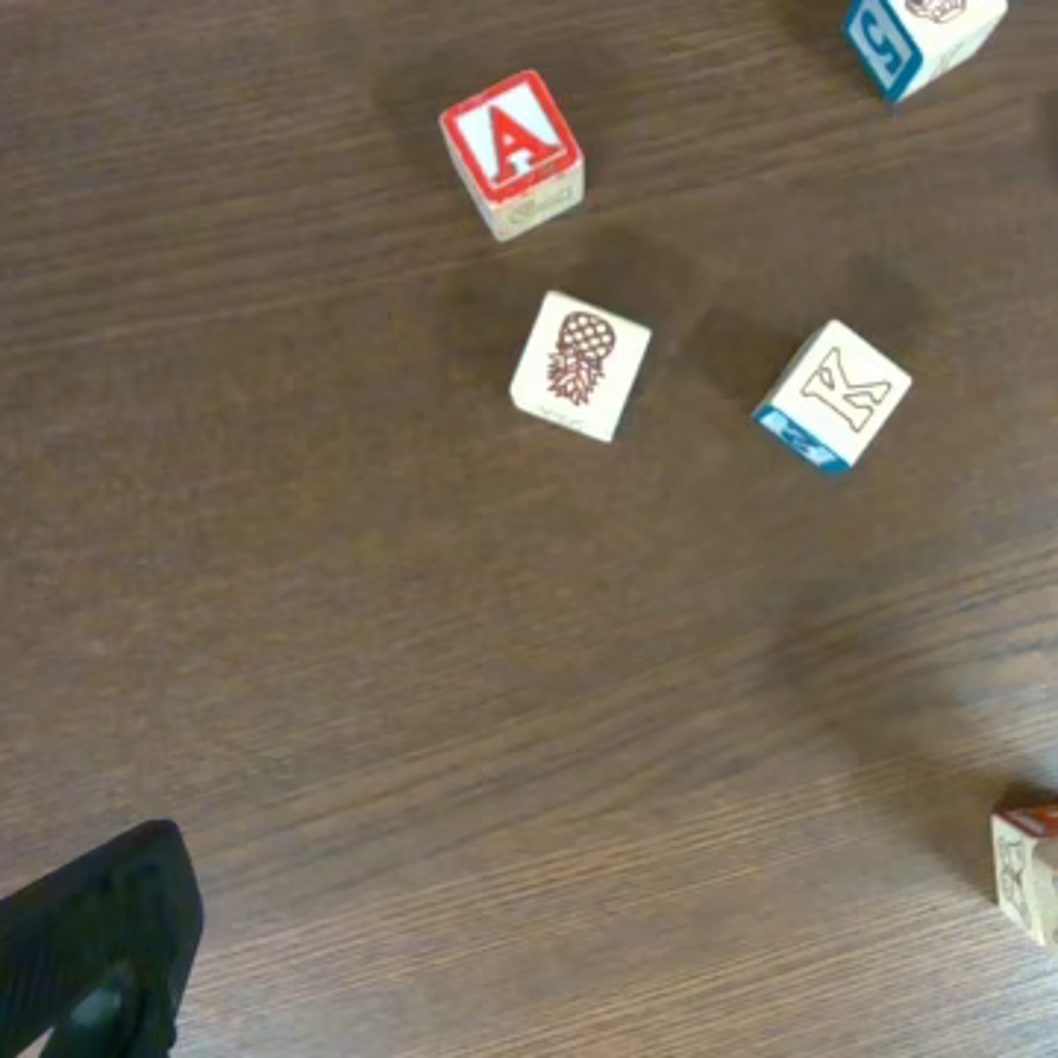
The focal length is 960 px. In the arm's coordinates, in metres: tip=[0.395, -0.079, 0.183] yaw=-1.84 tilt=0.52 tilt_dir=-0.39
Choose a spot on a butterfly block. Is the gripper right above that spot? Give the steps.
Butterfly block: pixel (509, 142)
Where the gripper would land: (626, 679)
Gap right in the image: about -0.034 m
Gap up in the image: about 0.150 m
Image right, in the arm's axes = (cos(yaw), sin(yaw)) = (cos(-1.84), sin(-1.84)) = (-0.266, -0.964)
Image up, in the arm's axes = (-sin(yaw), cos(yaw)) = (0.964, -0.266)
Move = gap right * image right + gap up * image up = -0.034 * (-0.266, -0.964) + 0.150 * (0.964, -0.266) = (0.154, -0.007) m
Goal = tip + move = (0.395, -0.079) + (0.154, -0.007) = (0.549, -0.086) m
Length of the move = sqrt(0.154^2 + (-0.007)^2) = 0.154 m
Lined up (within 0.02 m)? 0.154 >= 0.02, so no
